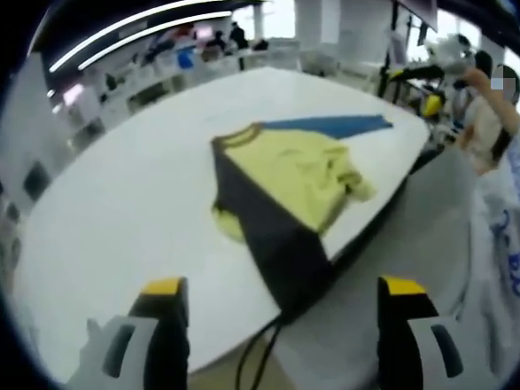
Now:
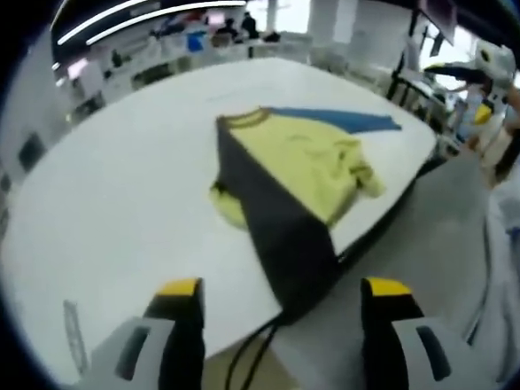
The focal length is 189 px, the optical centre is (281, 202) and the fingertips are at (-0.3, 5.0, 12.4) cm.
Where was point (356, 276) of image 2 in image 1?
[350, 280]
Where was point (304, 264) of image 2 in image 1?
[298, 271]
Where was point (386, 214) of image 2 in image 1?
[377, 215]
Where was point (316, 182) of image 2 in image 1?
[306, 194]
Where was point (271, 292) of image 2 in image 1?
[270, 297]
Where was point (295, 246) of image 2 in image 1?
[289, 256]
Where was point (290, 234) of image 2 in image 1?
[283, 245]
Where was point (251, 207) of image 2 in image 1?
[248, 223]
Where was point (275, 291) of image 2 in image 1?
[274, 295]
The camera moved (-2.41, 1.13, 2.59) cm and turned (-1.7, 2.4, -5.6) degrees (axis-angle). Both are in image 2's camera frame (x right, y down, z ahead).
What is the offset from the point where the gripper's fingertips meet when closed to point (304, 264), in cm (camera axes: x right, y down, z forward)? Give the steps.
In image 1: (298, 271)
Lens distortion: small
Without the rotation = (298, 271) rotated by (1.7, -2.4, 5.6) degrees = (283, 266)
Shift in x = 283 - 304 = -21 px
Pixels from centre = 283 - 281 = 2 px
Depth = (focal length * move right - pixels from centre * move ahead) / shift = (189 * (-2.41) - 2 * 2.59) / (-21) = (-455.49 - 5.18) / (-21) = -460.67 / (-21) = 21.9 cm
Right of the camera ~ 2.7 cm
Down from the camera ~ 7.5 cm
Offset = (right, down, depth) - fingertips = (2.7, 7.5, 21.9) - (-0.3, 5.0, 12.4) = (3.0, 2.5, 9.5) cm
Would closing now pinch that exact spot? no
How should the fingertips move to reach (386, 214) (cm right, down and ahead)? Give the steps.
In image 1: (377, 215)
Lens distortion: too large to triangulate
Estimated depth ~ 29.7 cm
Right of the camera ~ 18.5 cm
Down from the camera ~ 2.0 cm
Offset = (right, down, depth) - fingertips = (18.5, 2.0, 29.7) - (-0.3, 5.0, 12.4) = (18.8, -3.0, 17.3) cm
Would closing now pinch that exact spot? no
